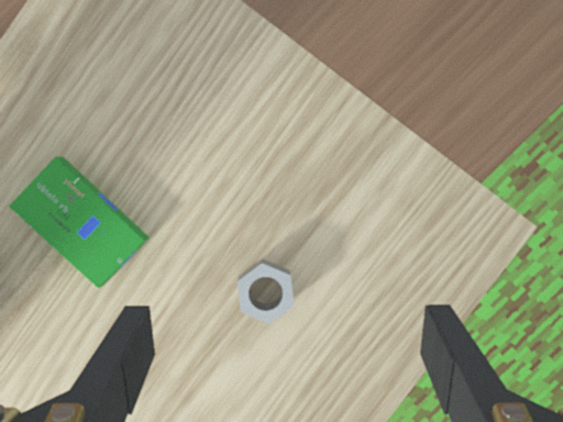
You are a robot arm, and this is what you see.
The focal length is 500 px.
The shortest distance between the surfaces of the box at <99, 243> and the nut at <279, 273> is 72 mm.
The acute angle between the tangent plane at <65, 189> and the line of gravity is 90°.
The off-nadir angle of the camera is 5°.
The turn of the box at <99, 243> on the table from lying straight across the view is 44°.
